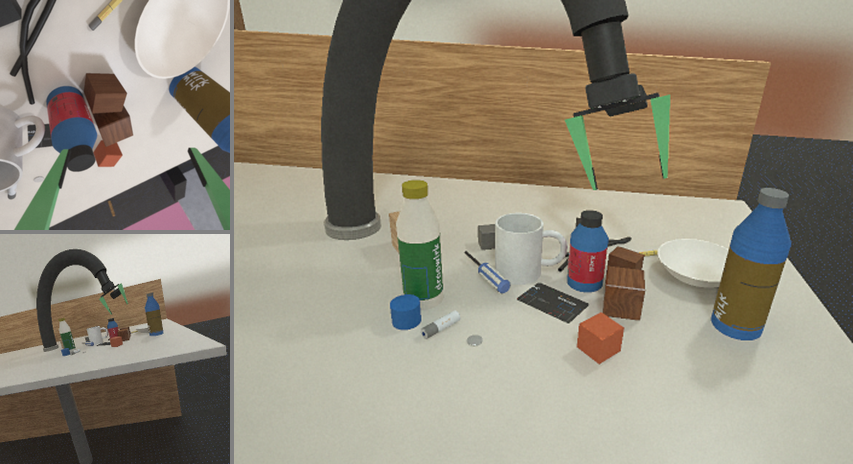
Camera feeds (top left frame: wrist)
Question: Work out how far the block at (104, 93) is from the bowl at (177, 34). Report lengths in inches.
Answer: Best guess: 5.3 inches.

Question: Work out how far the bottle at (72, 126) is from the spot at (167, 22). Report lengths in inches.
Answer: Best guess: 7.0 inches.

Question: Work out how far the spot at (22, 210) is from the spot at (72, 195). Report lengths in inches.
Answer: Best guess: 4.6 inches.

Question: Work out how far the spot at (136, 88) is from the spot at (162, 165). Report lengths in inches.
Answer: Best guess: 12.7 inches.

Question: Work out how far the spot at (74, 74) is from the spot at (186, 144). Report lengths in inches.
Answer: Best guess: 14.9 inches.

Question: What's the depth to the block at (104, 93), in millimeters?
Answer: Maybe 222 millimeters.

